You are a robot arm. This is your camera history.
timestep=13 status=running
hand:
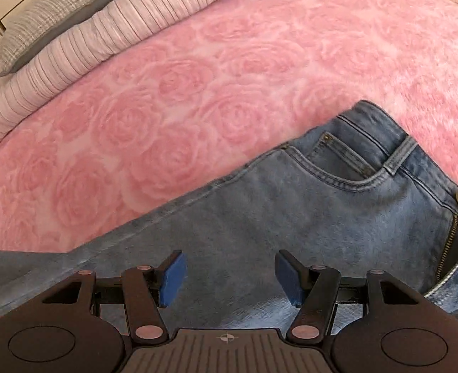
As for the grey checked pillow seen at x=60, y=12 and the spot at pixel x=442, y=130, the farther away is the grey checked pillow seen at x=60, y=12.
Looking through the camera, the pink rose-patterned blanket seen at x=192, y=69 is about 15.6 inches away.
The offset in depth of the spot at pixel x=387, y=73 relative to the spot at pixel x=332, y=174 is 2.8 inches.
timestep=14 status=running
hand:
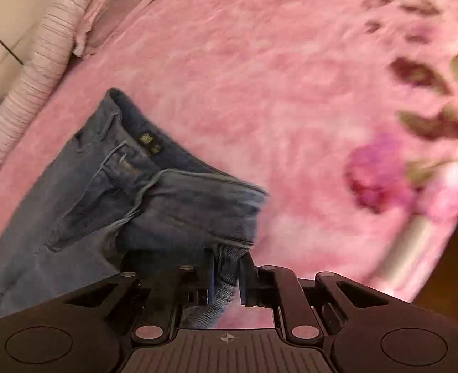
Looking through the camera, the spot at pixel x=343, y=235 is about 6.2 inches away.
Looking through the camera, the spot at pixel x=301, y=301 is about 2.8 inches away.
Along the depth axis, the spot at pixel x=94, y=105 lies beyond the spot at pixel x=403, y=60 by 9.9 inches.
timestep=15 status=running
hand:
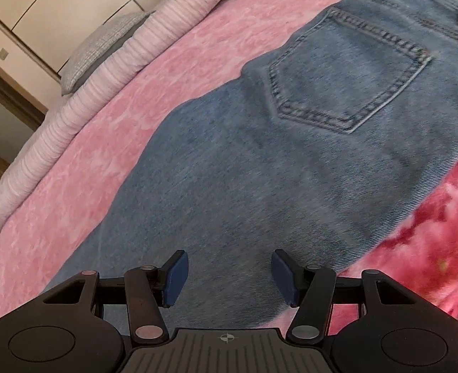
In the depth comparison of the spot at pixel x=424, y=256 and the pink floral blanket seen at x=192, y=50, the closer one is the spot at pixel x=424, y=256.
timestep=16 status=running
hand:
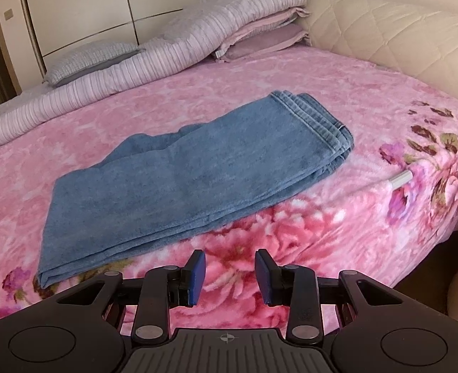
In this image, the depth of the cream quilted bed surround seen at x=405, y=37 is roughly 23.9 inches.
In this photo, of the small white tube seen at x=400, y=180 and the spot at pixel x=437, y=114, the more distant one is the spot at pixel x=437, y=114.
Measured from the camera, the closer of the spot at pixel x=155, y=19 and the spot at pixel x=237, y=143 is the spot at pixel x=237, y=143.
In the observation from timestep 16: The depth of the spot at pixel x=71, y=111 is 33.4 inches.
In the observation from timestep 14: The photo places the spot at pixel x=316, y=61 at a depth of 9.3 inches.
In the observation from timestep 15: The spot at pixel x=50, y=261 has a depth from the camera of 16.6 inches.
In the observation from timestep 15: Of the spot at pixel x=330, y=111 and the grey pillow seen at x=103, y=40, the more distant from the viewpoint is the grey pillow seen at x=103, y=40.
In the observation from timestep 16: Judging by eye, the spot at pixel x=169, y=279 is 3.5 inches from the camera.
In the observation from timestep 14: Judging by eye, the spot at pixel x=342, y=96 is 7.9 inches from the camera.
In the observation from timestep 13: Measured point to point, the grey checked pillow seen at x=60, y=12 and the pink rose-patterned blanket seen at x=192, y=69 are 16.0 inches apart.
